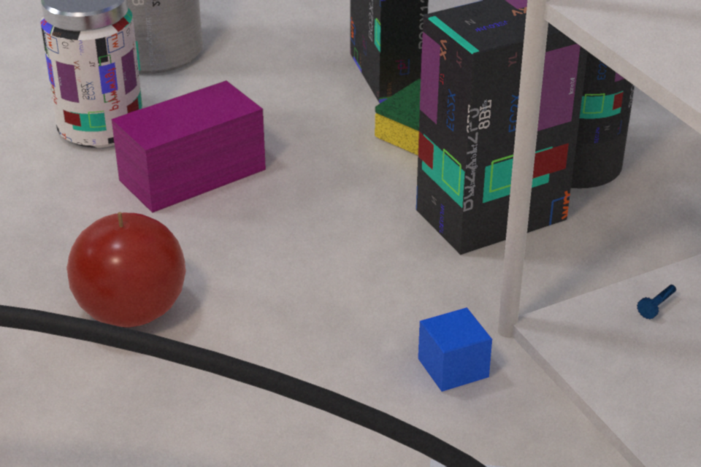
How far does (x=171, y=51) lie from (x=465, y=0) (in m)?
0.301

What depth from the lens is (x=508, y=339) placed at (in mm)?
847

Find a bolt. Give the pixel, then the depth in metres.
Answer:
(652,304), 0.839 metres

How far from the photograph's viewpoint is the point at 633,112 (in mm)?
1078

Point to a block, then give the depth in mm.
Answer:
(454, 349), 789 mm

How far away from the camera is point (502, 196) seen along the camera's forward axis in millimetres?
907

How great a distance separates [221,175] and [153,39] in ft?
0.604

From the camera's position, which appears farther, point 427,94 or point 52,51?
point 52,51

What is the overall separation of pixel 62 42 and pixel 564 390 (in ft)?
1.490

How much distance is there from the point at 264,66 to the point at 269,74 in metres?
0.015

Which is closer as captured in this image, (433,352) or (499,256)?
(433,352)

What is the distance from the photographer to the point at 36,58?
1.149 m

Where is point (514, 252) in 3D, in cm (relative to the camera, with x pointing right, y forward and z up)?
(10.2, 80.7, -1.2)

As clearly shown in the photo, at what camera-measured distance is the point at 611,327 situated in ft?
2.759

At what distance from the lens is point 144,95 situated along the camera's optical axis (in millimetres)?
1098

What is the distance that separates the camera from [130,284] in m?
0.813

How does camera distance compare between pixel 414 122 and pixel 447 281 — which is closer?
pixel 447 281

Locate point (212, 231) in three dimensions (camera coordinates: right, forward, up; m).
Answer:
(-0.100, 0.942, 0.001)

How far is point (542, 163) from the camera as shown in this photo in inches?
35.77
